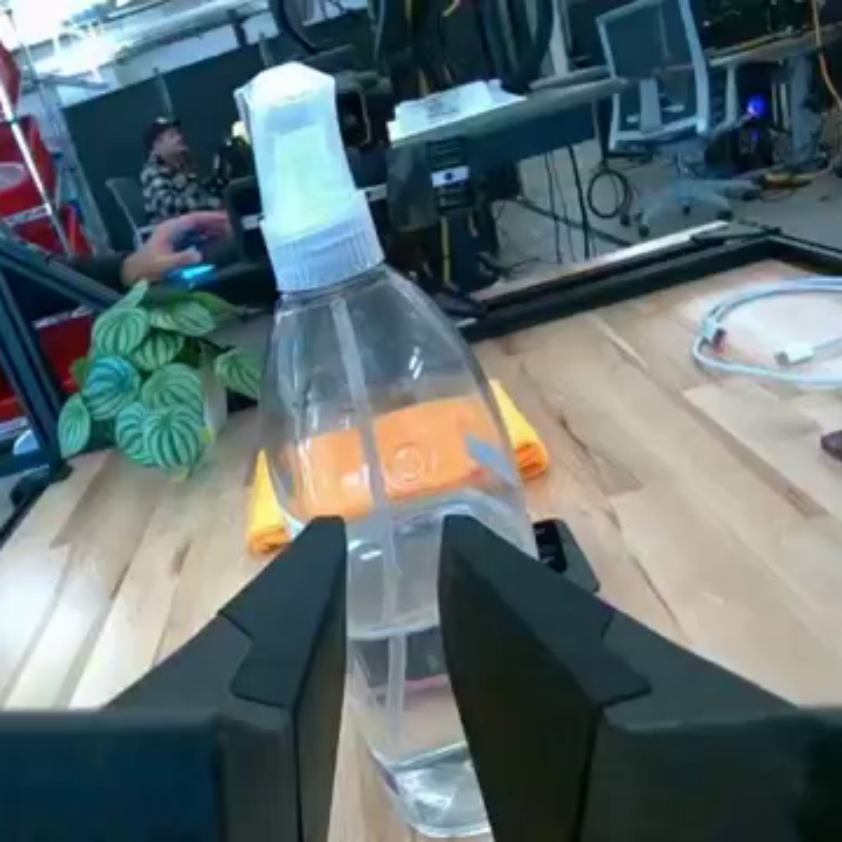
(1) The cloth near <436, 422> is on the left or the right of the end effector?
Solution: Right, that's it.
(2) would 25 mm of forward travel leave the gripper short of the cloth near <436, 422>
Yes or no?
Solution: Yes.
